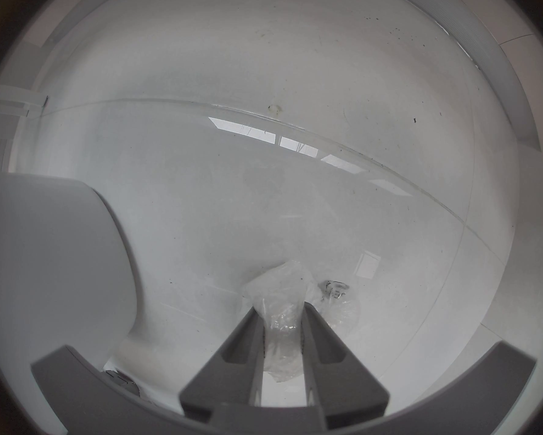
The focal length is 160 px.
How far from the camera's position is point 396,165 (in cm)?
10.0

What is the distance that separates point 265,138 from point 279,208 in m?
0.047

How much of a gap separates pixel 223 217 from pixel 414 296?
19.9 cm

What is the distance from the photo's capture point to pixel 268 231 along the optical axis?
0.105 meters

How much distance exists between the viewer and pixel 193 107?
0.304ft

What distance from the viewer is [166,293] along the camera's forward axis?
0.360 ft

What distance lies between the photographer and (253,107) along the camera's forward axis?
0.094 m

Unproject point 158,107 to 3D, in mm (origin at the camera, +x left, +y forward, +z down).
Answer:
(88, 91, -85)

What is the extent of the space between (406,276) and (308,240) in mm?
108

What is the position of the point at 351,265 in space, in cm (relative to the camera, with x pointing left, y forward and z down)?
(-6.1, 10.8, 3.6)

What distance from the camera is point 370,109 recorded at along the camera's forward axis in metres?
0.094

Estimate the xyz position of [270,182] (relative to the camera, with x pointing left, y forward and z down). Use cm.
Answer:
(0.1, 10.1, -2.3)

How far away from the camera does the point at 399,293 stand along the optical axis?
4.48 inches

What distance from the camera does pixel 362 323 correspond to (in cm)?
11.4

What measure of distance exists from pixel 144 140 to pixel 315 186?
0.437 ft

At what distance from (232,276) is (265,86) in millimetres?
137

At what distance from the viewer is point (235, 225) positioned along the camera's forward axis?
104 mm
